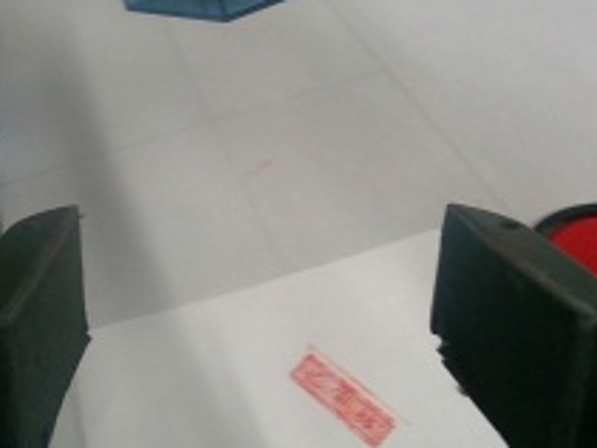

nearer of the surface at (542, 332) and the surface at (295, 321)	The surface at (542, 332)
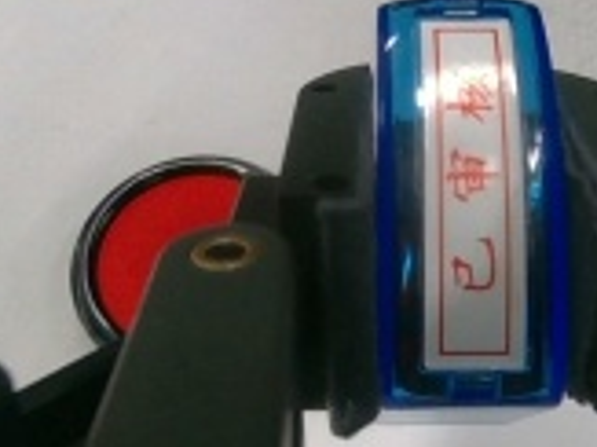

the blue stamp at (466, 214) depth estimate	0.096 m
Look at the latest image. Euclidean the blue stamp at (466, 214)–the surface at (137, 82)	0.193 m
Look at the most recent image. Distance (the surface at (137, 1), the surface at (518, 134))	0.216 m
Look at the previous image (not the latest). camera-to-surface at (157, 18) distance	0.354 m
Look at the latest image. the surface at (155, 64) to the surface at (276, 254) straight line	0.205 m
